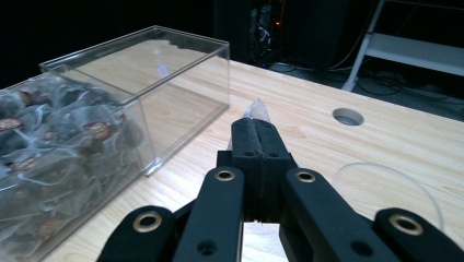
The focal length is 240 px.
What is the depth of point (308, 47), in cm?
169.5
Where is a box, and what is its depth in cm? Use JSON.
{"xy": [101, 117], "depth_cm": 23.4}
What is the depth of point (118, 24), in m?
1.237
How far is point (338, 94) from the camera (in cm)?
45.0
